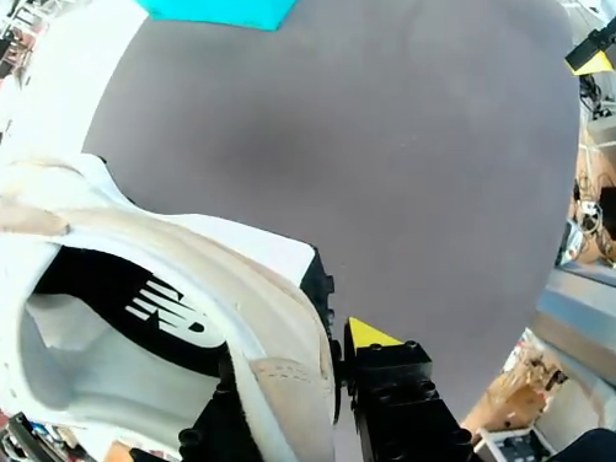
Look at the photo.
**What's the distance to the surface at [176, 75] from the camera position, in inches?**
Roughly 13.7 inches.

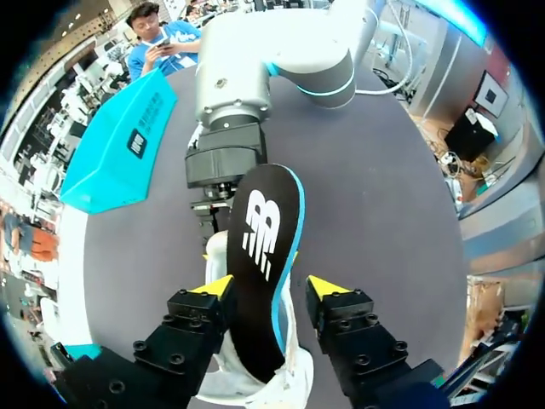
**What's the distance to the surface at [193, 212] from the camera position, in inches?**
Roughly 11.6 inches.

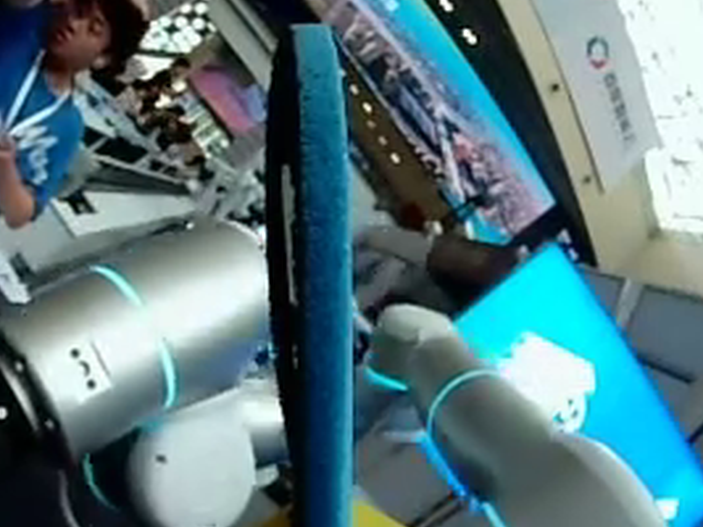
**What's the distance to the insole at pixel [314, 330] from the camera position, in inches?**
Roughly 2.7 inches.

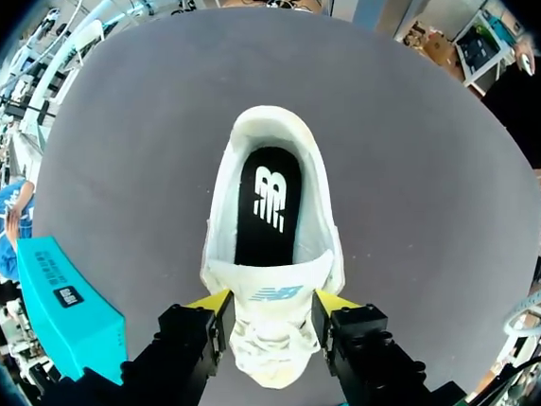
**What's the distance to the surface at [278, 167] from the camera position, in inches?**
Roughly 7.2 inches.

